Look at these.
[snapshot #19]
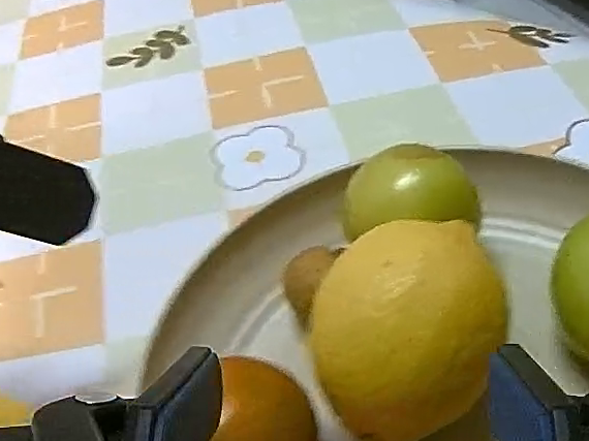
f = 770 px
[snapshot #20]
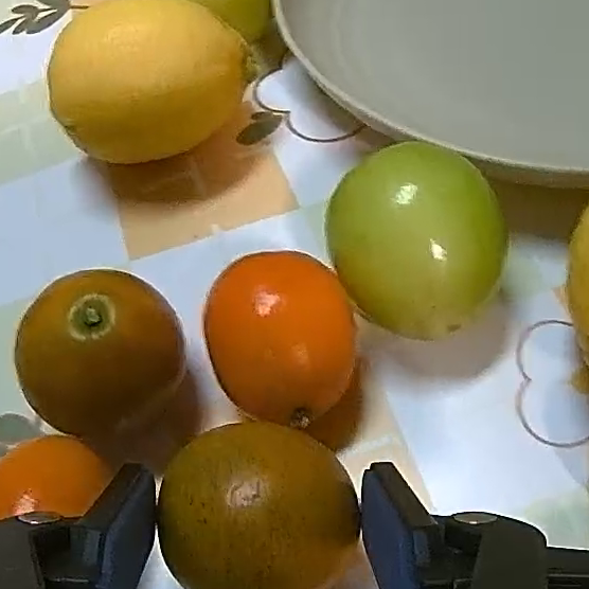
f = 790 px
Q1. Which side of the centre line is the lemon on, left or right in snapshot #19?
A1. right

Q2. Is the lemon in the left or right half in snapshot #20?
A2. left

